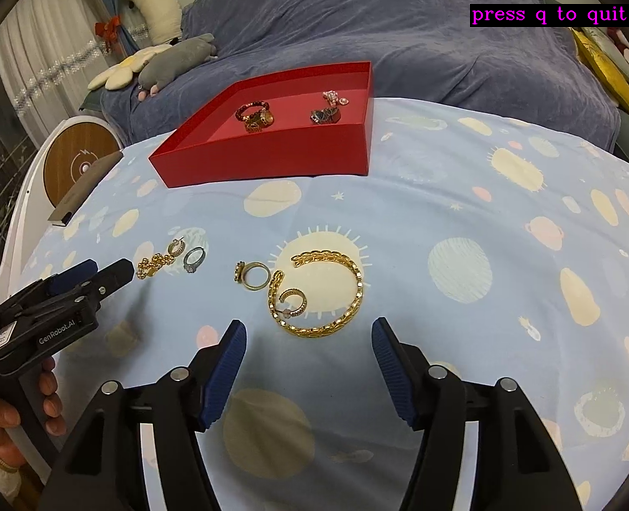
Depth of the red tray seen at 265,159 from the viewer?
21.6 centimeters.
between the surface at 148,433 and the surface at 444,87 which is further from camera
The surface at 444,87.
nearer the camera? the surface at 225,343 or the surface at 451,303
The surface at 225,343.
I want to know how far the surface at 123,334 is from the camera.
16.0 centimeters.
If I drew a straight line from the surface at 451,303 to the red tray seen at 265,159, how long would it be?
18.7 centimeters.
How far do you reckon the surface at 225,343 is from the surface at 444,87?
78.7 centimeters.
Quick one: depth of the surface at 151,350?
14.9 centimeters.
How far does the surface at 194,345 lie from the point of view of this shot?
14.7 centimeters.
